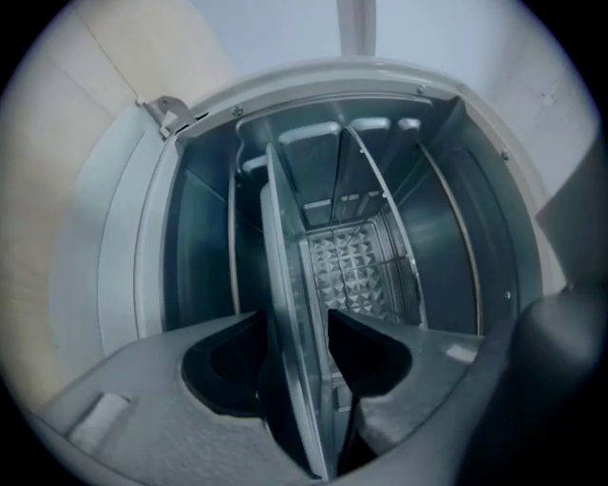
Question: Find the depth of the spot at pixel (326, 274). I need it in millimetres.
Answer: around 264 mm

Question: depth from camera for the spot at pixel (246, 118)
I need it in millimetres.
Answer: around 68 mm

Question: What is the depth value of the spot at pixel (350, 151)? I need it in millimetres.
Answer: around 105 mm

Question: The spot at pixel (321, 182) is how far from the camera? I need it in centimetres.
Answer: around 14.4 cm

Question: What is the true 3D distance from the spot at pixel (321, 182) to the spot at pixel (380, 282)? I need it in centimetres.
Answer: around 21.4 cm

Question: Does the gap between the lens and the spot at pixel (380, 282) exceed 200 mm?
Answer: yes

